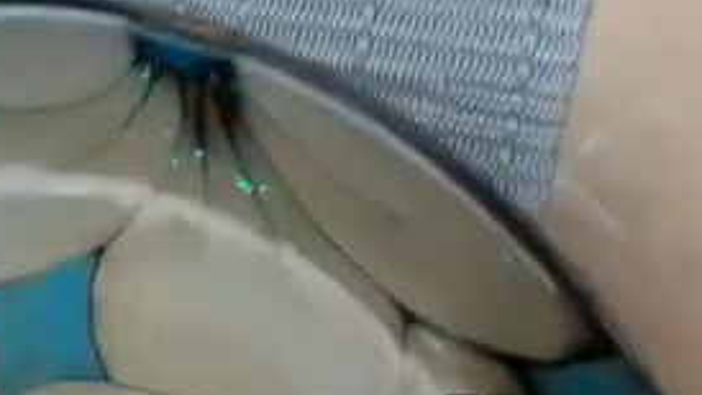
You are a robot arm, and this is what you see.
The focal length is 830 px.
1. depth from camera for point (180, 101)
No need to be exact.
14 cm
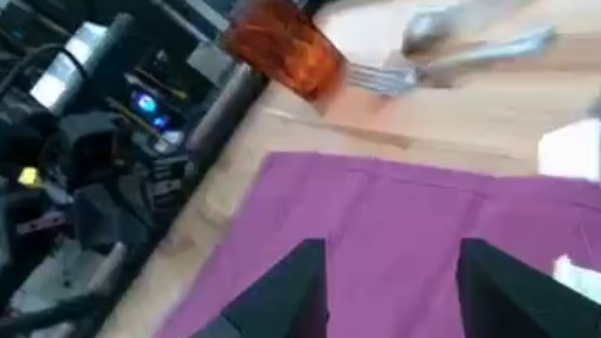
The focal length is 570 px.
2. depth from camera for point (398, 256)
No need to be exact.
36 cm
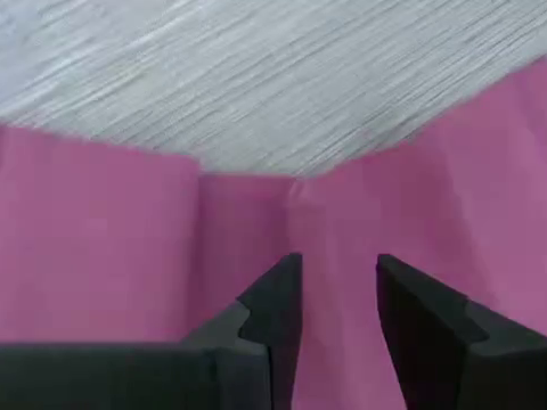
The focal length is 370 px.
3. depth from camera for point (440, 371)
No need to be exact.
6 cm
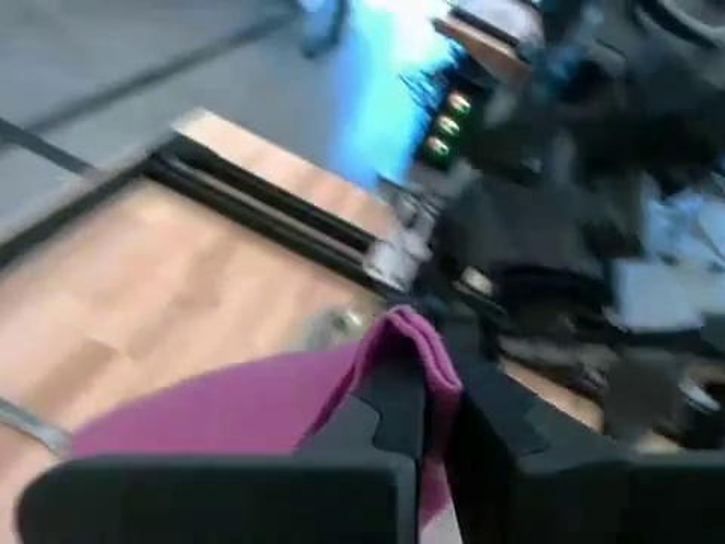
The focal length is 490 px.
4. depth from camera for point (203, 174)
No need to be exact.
62 cm
